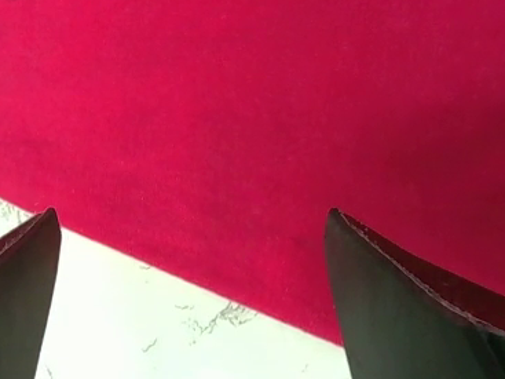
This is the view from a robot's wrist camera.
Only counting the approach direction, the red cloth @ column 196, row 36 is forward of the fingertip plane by 88 millimetres.
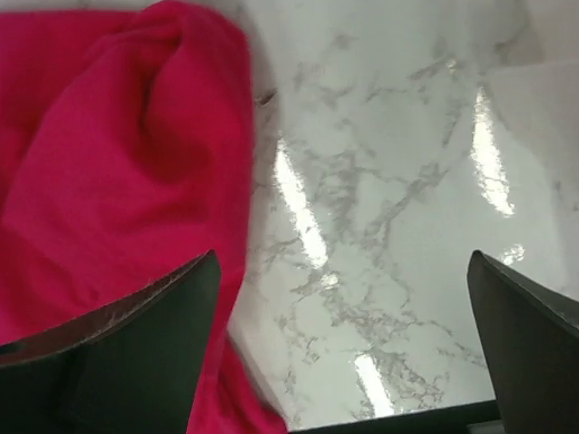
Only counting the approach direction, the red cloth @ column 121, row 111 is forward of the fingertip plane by 84 millimetres.
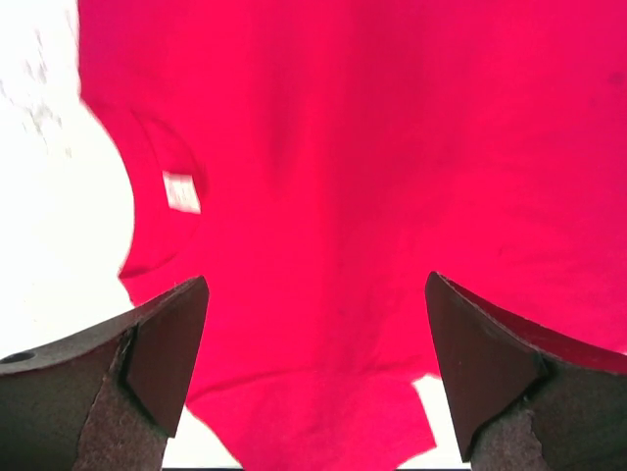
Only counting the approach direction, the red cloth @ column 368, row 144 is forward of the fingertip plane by 178 millimetres.
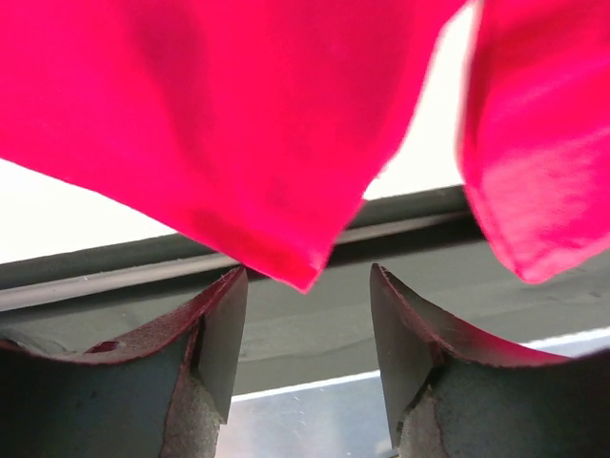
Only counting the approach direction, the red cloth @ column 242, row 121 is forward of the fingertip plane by 16 millimetres.
